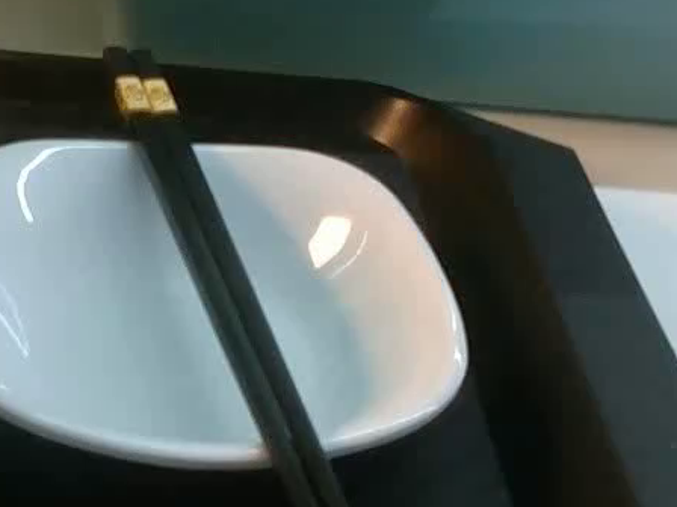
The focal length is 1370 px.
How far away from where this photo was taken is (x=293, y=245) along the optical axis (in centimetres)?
36.4

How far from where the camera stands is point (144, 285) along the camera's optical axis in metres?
0.35

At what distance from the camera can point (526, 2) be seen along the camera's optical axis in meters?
0.46

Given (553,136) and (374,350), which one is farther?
(553,136)

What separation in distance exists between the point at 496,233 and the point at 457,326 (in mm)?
66

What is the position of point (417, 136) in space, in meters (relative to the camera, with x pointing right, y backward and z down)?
(0.025, -0.446, -0.037)

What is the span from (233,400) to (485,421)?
6.7cm

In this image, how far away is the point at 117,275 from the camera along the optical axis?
0.35 meters

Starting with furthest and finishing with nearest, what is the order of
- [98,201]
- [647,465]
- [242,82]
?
[242,82], [98,201], [647,465]

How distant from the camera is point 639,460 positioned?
29.6 cm

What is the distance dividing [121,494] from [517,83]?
0.24 metres

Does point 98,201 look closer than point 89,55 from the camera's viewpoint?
Yes

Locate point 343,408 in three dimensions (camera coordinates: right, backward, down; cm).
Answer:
(0.1, -31.6, 3.6)

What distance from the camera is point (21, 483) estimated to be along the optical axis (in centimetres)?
29.8

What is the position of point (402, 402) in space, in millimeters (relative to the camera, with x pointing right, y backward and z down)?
(14, -303, 33)

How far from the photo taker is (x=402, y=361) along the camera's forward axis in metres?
0.32

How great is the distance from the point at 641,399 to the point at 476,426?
0.147 feet

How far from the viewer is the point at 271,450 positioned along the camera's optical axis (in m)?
0.28

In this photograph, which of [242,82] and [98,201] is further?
[242,82]

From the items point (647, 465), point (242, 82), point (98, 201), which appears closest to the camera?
point (647, 465)

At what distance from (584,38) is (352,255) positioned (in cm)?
15.1

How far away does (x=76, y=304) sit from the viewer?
33.9cm

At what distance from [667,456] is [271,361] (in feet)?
0.28
